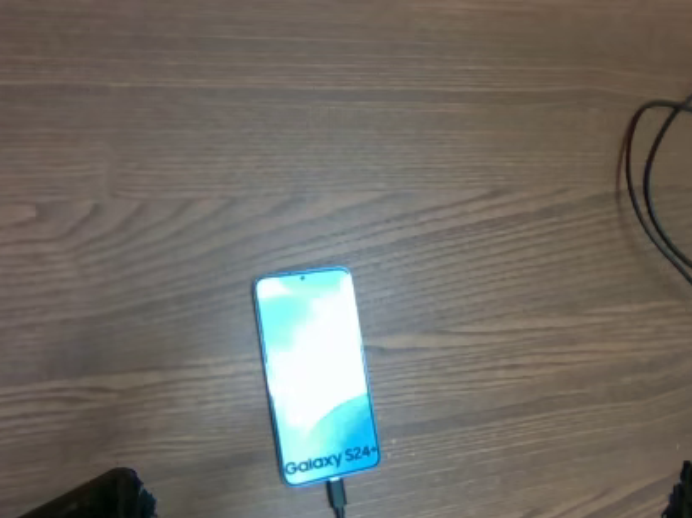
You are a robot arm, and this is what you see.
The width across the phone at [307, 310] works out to 7.6 cm.
